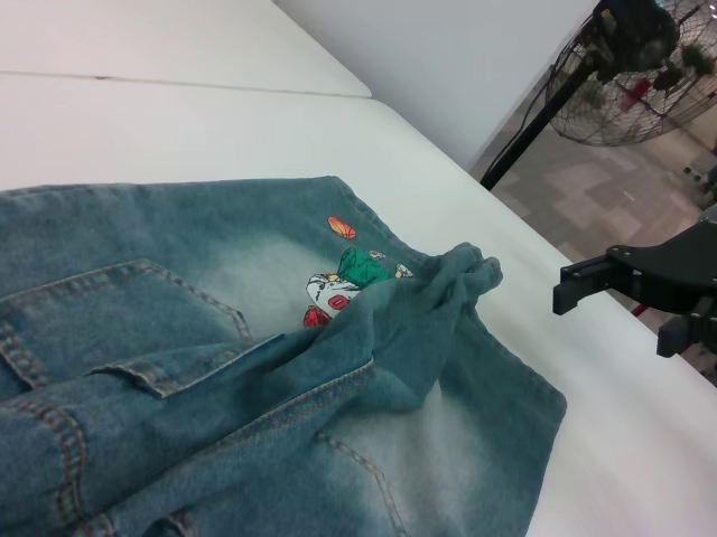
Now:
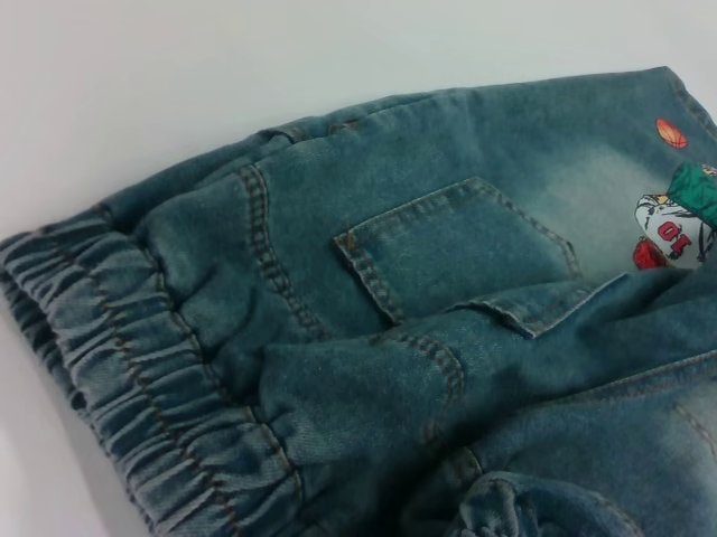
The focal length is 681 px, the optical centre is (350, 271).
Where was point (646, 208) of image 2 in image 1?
[318, 284]
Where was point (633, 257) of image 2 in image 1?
[303, 323]
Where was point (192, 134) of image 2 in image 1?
out of view
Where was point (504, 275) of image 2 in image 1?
[168, 341]
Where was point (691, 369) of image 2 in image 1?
[328, 393]
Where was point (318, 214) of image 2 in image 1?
out of view
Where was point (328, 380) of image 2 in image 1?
out of view
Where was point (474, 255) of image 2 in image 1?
[135, 325]
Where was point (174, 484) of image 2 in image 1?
out of view
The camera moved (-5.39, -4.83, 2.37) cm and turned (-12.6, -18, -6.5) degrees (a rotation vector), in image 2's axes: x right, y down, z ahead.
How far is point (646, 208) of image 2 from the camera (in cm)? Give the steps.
Same point in image 1: (318, 284)
Lens distortion: small
Corrected for the turn = (318, 284) rotated by (12.6, 18, 6.5) degrees = (546, 138)
Disparity in x = 546 − 646 = -100 px
Pixels from centre = 546 − 350 = 196 px
Depth = (focal length × move right − pixels from centre × move ahead) ÷ disparity = (681 × (-5.39) − 196 × 2.37) ÷ (-100) = (-3670.59 − 464.52) ÷ (-100) = -4135.11 ÷ (-100) = 41.4 cm
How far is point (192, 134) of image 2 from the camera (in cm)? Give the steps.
Same point in image 1: out of view, so can't triangulate
Depth by eye ≈ 29.5 cm
